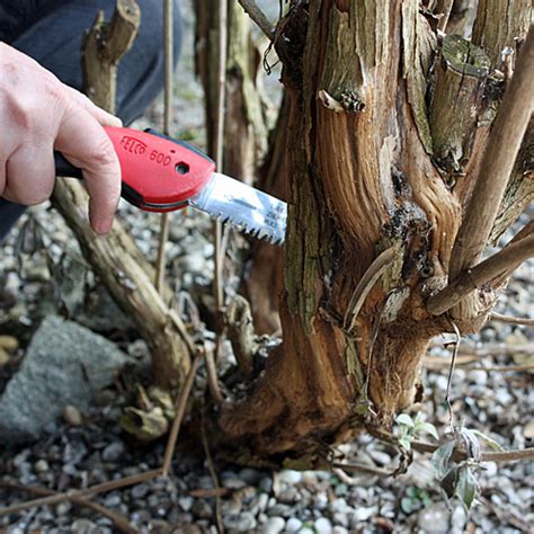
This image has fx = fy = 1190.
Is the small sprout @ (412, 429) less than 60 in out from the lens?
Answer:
yes
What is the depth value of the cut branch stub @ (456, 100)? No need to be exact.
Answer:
31 in
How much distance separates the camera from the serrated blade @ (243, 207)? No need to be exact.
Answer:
36 in
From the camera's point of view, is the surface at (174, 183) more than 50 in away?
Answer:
no
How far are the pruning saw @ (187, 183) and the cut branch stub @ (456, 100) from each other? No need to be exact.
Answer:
9 in
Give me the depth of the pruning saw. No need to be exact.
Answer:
35 in
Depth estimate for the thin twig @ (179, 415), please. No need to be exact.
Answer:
41 in
